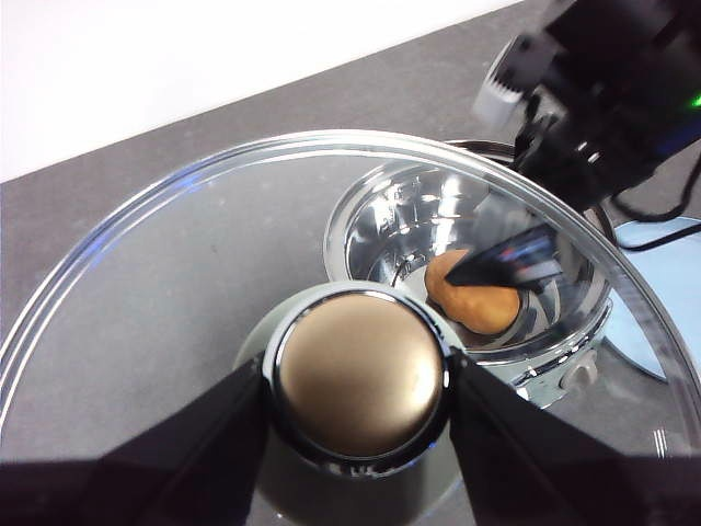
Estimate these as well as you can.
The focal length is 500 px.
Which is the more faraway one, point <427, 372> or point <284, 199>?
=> Point <284, 199>
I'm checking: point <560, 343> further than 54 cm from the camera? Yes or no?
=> No
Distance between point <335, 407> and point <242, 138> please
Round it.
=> Roughly 72 cm
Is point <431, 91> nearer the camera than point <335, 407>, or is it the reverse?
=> Point <335, 407>
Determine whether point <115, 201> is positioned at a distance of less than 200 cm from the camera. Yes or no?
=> Yes
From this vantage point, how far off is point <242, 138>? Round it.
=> Roughly 77 cm
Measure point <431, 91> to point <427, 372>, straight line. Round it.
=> Roughly 74 cm
